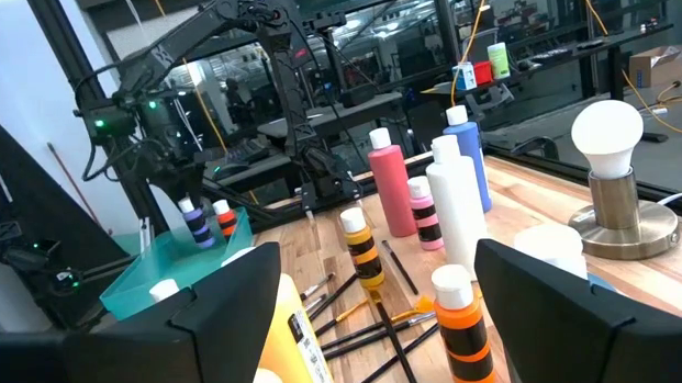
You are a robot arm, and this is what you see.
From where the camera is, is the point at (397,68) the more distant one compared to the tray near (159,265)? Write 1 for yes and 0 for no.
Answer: 1
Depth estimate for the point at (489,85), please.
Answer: 2.24m
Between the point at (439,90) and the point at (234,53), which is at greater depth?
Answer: the point at (234,53)
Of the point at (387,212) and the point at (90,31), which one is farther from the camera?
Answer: the point at (90,31)
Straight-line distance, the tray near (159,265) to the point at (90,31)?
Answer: 3.56m
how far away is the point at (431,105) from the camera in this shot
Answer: 3.41m
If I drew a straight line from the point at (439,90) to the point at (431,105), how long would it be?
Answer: 0.92m
